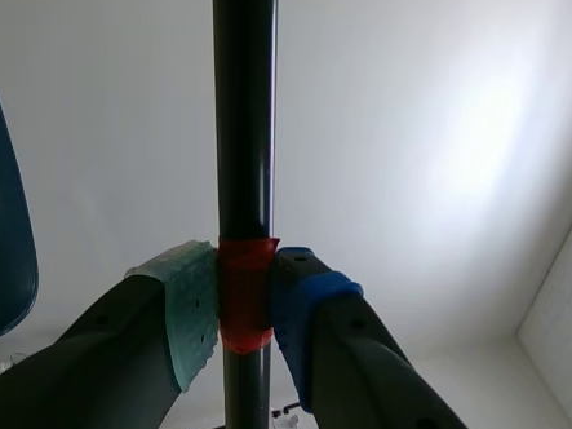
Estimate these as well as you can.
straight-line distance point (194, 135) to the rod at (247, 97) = 5 feet
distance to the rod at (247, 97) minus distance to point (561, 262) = -8 feet
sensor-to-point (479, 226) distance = 7 feet
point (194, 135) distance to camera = 5 feet
